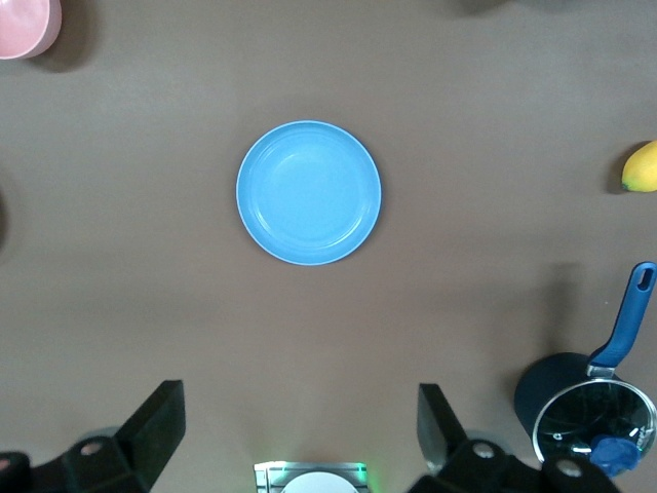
Question: Along the tool's pointing axis, how far past the tip is the blue plate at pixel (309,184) (millimetres)? Reply in plain English.
Answer: 408 millimetres or so.

Question: Should the arm shift up or down, in the image from its camera, to be aimed at the blue plate? Reply in plain English.
Answer: Up in the wrist-cam view.

